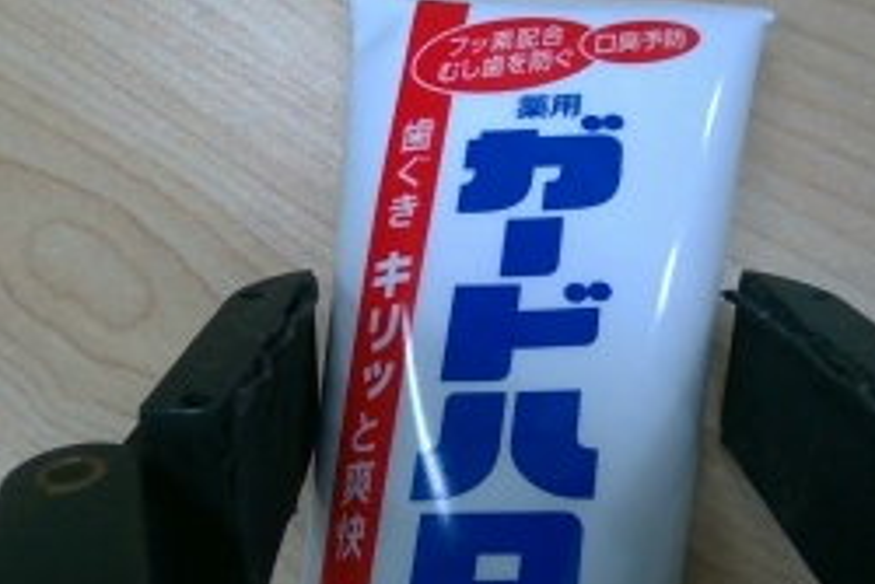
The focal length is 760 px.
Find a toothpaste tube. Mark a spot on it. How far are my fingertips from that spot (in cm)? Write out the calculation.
Where the fingertips would meet: at (517, 320), depth ≈ 11.2 cm
Toothpaste tube: at (547, 110), depth ≈ 9.9 cm
Ahead = object depth - fingertip depth = 9.9 - 11.2 = -1.3 cm
Right of the fingertips ≈ 0.3 cm
Down from the fingertips ≈ -2.8 cm
Distance = sqrt(ahead^2 + right^2 + down^2) = sqrt((-1.3)^2 + 0.3^2 + (-2.8)^2) = 3.1 cm
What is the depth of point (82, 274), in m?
0.121
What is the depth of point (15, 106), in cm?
12.7
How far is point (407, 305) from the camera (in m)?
0.090
